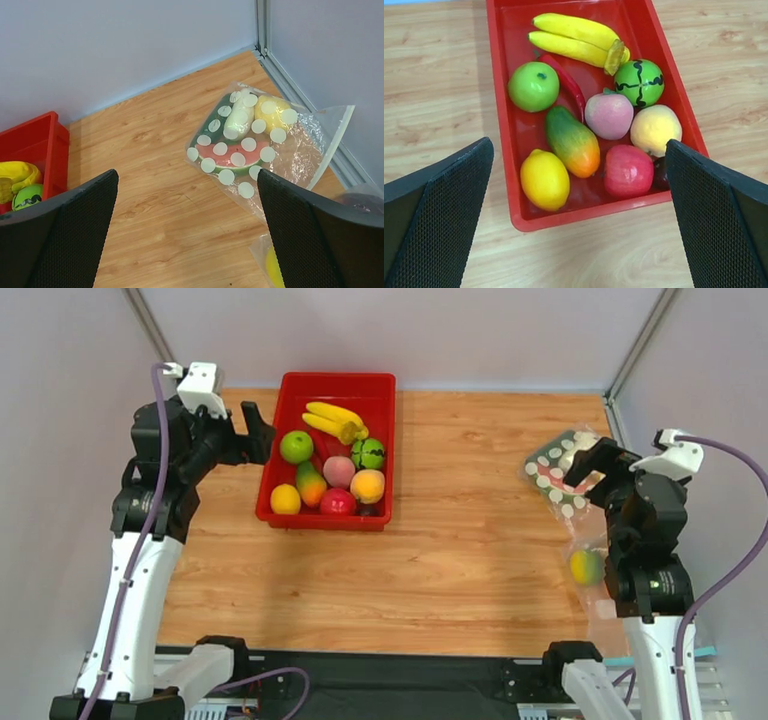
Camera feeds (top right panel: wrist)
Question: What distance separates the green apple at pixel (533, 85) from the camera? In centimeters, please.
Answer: 45.2 cm

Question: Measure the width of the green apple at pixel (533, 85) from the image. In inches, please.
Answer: 3.0 in

